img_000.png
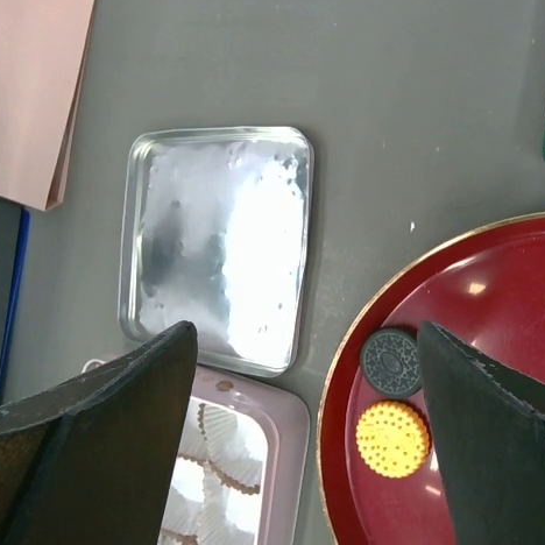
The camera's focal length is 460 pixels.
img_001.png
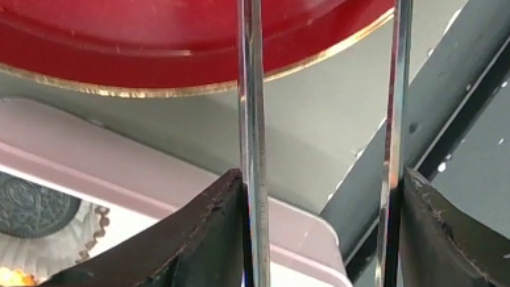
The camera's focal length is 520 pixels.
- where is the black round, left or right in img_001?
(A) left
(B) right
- (A)
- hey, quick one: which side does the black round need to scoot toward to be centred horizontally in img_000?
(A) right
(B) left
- (B)
